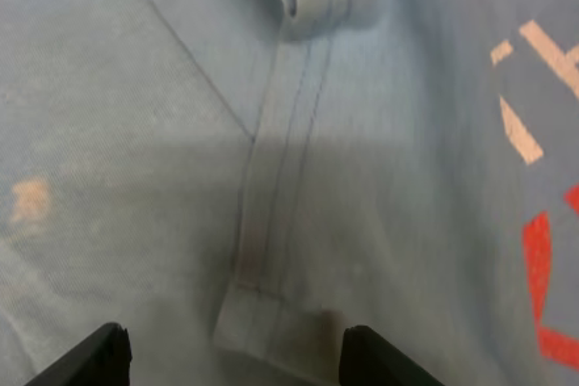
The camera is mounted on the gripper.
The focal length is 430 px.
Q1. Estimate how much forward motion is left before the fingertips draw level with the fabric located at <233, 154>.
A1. 4.9 cm

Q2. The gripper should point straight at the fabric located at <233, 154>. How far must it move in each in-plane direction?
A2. 0.0 cm left, 2.8 cm up

